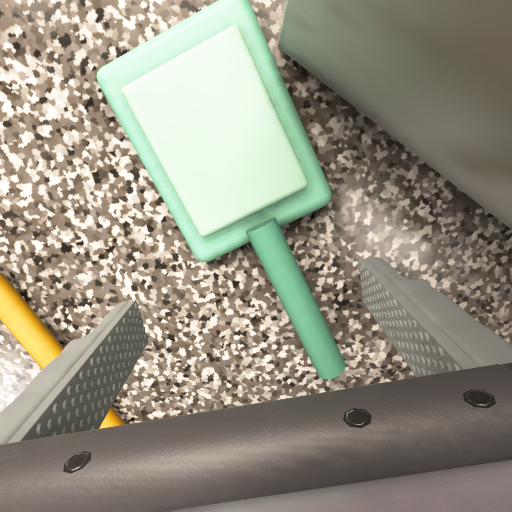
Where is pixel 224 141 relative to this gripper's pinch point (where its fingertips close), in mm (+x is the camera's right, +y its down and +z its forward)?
(-17, -94, 43)

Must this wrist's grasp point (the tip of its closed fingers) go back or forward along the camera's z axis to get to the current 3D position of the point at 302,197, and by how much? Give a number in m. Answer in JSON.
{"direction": "forward", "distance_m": 0.059}

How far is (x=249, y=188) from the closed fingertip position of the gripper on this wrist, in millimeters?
84

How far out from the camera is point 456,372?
0.070 m

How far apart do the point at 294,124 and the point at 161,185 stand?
94mm

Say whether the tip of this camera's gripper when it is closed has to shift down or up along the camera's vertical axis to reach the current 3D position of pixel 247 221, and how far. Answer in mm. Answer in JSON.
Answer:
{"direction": "up", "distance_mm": 46}

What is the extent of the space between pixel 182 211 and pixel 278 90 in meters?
0.097

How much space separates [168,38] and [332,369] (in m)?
0.237

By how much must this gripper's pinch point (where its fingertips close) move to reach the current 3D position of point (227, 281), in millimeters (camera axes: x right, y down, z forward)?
(-18, -4, 92)

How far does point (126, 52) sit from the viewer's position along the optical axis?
9.21 inches

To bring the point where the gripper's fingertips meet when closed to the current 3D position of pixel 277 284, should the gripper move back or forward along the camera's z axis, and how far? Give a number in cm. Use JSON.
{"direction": "forward", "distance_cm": 6.2}

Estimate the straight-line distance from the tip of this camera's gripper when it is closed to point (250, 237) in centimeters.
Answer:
6.6

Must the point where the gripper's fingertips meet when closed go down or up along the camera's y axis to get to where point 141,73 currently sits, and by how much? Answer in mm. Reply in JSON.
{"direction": "up", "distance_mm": 133}

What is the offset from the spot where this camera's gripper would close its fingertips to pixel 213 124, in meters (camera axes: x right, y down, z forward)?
(-0.023, -0.103, 0.041)

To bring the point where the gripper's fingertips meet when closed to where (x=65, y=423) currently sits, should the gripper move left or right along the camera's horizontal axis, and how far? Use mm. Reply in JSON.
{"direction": "left", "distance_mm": 55}

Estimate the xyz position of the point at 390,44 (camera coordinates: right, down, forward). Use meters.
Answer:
(0.050, -0.078, 0.136)

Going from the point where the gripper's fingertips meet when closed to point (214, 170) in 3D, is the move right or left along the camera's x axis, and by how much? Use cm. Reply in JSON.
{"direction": "left", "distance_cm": 2.3}

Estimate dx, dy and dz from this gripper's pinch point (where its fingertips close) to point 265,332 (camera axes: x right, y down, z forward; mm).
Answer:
(10, 37, 104)

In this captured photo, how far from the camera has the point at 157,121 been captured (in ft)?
0.736

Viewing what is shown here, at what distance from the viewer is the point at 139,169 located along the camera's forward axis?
0.832 feet
